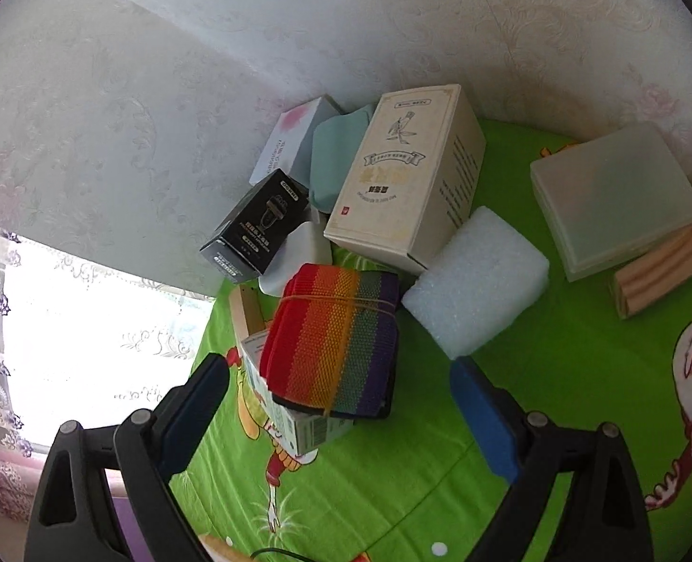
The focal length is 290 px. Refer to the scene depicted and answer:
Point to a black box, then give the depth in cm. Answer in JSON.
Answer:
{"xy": [259, 224], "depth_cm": 19.1}

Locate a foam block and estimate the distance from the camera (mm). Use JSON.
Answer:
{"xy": [478, 291], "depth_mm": 113}

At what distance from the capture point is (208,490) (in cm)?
23.8

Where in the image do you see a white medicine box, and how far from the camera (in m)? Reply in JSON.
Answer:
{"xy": [311, 431], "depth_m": 0.134}

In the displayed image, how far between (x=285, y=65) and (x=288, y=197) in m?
0.123

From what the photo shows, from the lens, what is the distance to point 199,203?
9.91 inches

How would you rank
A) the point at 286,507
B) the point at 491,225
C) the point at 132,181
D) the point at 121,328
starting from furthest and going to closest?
the point at 121,328
the point at 132,181
the point at 286,507
the point at 491,225

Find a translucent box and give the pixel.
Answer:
(616,200)

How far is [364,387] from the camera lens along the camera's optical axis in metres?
0.116

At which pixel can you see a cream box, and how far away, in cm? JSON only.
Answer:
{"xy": [406, 172], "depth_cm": 12.3}

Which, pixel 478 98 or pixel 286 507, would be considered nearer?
pixel 478 98

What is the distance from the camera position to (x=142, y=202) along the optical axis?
21.3 cm

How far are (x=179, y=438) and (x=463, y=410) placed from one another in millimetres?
96

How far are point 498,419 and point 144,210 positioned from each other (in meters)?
0.291

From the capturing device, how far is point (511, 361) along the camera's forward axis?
0.386 ft

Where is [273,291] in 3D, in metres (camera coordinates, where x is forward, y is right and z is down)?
(0.211, -0.053, 0.008)

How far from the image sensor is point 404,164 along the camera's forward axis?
0.409 feet

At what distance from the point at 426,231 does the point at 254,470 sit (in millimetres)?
230

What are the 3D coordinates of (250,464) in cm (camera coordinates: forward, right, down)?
(20.7, -8.1, 15.8)

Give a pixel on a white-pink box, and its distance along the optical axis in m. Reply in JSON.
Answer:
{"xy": [287, 139], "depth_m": 0.234}

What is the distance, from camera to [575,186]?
9.2cm

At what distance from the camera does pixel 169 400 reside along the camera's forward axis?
0.074 metres

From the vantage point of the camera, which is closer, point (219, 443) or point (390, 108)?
point (390, 108)
